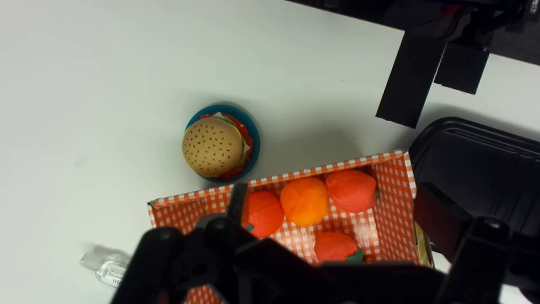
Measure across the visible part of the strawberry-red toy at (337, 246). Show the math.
Physical size ≈ 5.1 cm
Endpoints: (314, 247), (357, 246)
Apparent size = √((357 - 314)² + (247 - 246)²) = 43 px
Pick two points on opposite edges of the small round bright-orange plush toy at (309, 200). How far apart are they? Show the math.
Physical size ≈ 5.7 cm
Endpoints: (282, 208), (328, 196)
Apparent size = √((328 - 282)² + (208 - 196)²) = 48 px
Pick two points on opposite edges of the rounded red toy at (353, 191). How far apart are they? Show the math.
Physical size ≈ 5.2 cm
Endpoints: (328, 191), (375, 191)
Apparent size = 375 - 328 = 47 px
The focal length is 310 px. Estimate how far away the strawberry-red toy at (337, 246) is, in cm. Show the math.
Distance from the camera = focal length · physical size / apparent size = 310 · 5.1 / 43 = 36.8 cm
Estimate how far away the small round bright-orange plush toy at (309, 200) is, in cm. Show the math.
Distance from the camera = focal length · physical size / apparent size = 310 · 5.7 / 48 = 36.8 cm
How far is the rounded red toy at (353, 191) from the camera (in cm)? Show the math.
Distance from the camera = focal length · physical size / apparent size = 310 · 5.2 / 47 = 34.3 cm
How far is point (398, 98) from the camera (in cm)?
38.4
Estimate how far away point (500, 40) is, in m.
0.366
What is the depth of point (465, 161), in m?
0.381
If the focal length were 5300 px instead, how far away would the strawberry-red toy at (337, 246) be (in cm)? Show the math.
Distance from the camera = focal length · physical size / apparent size = 5300 · 5.1 / 43 = 628.6 cm
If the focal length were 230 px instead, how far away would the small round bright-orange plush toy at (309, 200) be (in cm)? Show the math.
Distance from the camera = focal length · physical size / apparent size = 230 · 5.7 / 48 = 27.3 cm
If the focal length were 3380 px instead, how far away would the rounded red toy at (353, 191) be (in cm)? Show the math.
Distance from the camera = focal length · physical size / apparent size = 3380 · 5.2 / 47 = 374.0 cm
